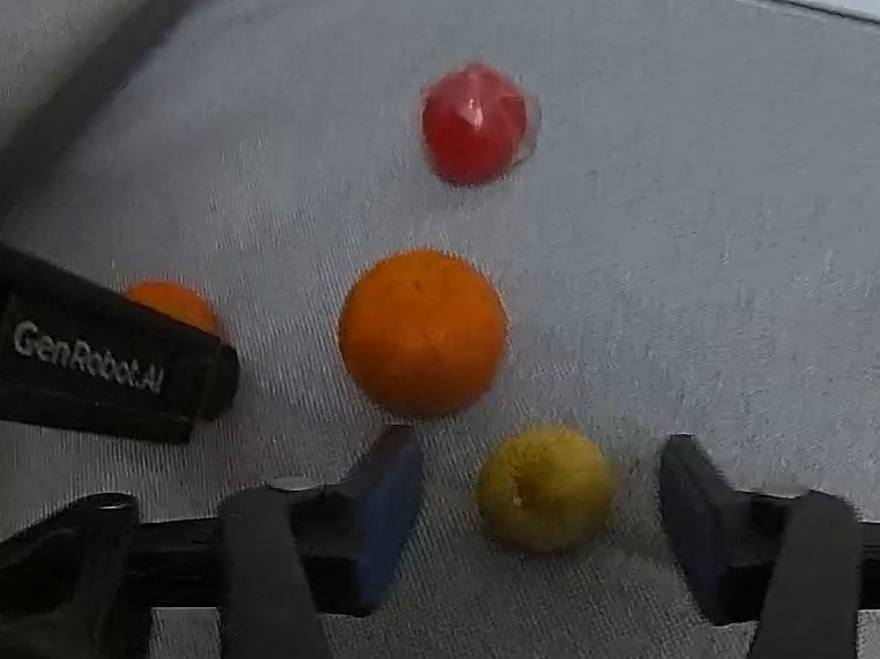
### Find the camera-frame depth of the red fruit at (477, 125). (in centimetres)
23.7

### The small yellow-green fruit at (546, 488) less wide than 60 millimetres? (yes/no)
Yes

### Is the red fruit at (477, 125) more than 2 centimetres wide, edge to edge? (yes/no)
Yes

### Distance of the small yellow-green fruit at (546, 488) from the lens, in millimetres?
168

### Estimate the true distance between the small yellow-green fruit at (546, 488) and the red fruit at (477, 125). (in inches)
4.3

